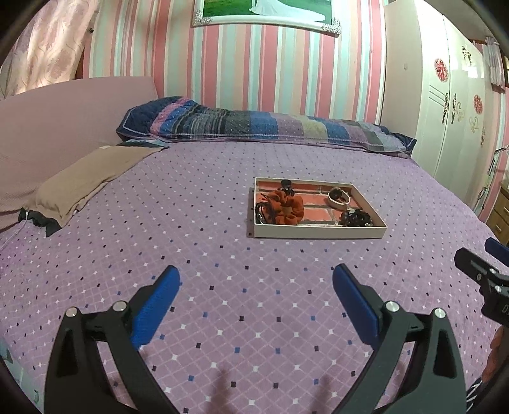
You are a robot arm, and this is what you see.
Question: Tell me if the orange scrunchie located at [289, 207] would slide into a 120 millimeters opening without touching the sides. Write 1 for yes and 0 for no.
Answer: 1

